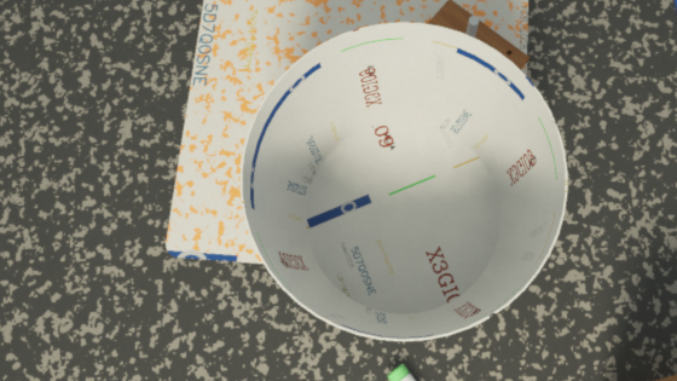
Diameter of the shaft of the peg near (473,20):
1 centimeter
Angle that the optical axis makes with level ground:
77 degrees
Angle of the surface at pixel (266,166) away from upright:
4 degrees
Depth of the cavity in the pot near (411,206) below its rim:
16 centimeters
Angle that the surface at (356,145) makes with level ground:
0 degrees
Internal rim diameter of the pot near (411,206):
21 centimeters
